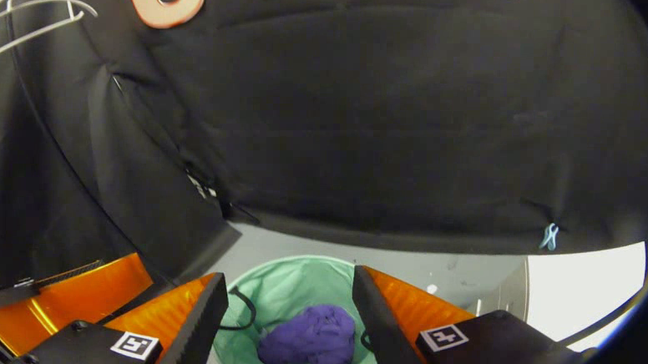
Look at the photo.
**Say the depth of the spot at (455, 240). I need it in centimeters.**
87.8

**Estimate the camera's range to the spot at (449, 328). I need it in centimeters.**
7.9

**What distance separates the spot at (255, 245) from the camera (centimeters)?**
110.6

